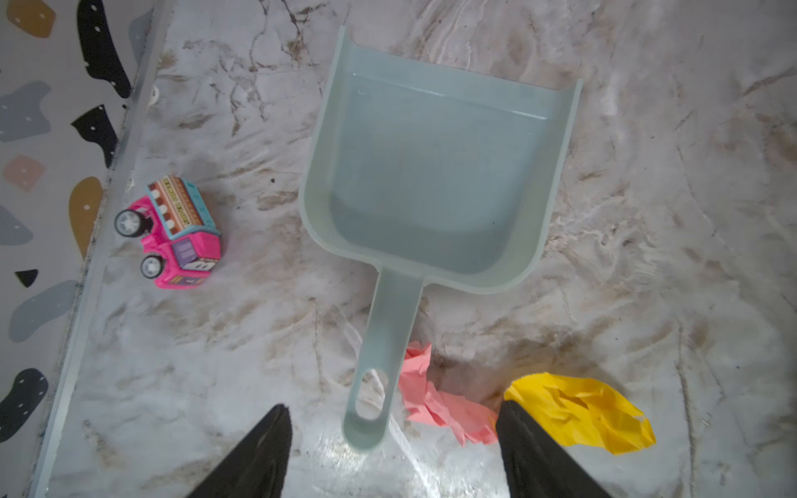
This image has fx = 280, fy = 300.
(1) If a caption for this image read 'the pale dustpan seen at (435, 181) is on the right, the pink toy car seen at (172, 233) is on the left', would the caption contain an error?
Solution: no
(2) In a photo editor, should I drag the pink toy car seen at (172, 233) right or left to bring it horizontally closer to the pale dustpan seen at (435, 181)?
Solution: right
